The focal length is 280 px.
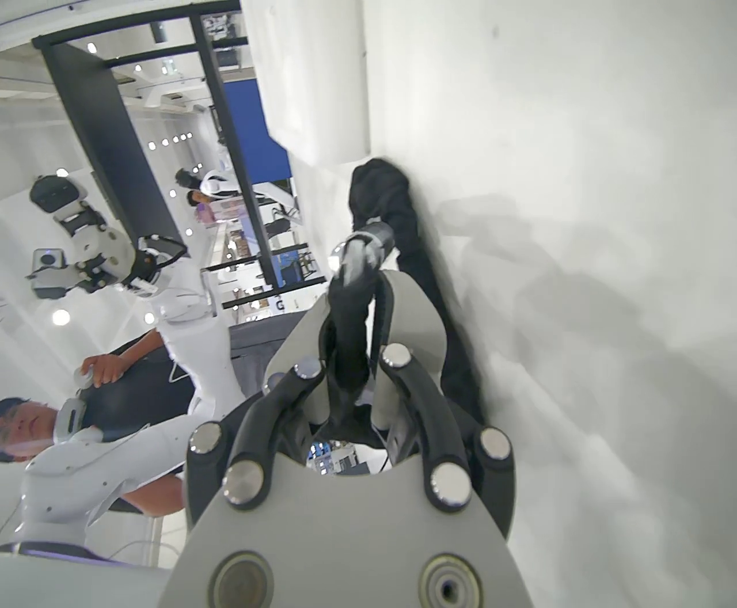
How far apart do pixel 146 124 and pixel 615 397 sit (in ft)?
20.062

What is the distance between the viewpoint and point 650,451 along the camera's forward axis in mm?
74

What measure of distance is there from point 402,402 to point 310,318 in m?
0.048

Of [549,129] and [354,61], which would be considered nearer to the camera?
[549,129]

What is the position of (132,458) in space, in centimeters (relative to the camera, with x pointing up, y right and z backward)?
(-28.1, -38.8, -44.8)

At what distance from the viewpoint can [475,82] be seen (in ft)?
0.335

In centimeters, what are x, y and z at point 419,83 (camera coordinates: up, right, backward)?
(10.8, 3.0, -13.5)

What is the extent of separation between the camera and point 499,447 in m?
0.066

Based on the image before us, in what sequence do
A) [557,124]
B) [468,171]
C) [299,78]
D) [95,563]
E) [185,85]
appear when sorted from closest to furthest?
[557,124] → [468,171] → [299,78] → [95,563] → [185,85]

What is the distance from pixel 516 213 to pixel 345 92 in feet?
0.493

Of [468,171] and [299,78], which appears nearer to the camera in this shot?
[468,171]

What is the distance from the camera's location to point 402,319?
0.325 feet

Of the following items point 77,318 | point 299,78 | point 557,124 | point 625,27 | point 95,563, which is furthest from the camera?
point 77,318

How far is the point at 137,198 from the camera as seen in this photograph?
0.784m

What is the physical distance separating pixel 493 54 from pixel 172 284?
49.8 cm

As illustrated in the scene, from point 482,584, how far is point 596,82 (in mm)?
114

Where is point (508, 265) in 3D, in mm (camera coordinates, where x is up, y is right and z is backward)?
(12, 62, -114)

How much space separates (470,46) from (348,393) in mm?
144

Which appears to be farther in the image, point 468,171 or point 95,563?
point 95,563

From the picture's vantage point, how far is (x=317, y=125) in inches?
7.44

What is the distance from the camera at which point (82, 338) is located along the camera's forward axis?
11.771ft

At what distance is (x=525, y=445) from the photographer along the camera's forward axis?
131mm

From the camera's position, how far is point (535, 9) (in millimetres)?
72
